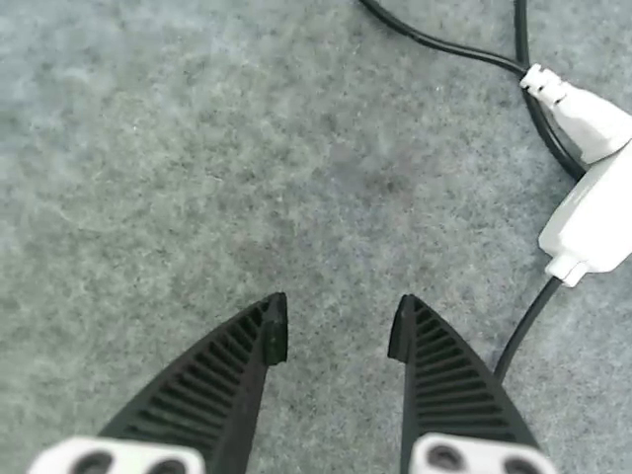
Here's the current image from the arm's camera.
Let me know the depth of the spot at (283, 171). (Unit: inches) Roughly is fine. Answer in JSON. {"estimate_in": 6}
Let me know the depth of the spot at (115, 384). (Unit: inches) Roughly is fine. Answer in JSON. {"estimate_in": 5}
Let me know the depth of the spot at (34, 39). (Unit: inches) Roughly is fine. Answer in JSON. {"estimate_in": 5}
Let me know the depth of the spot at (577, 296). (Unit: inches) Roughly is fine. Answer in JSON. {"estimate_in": 6}
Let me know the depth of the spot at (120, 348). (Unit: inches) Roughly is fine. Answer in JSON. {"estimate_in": 5}
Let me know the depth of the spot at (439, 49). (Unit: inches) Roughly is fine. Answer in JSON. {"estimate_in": 6}
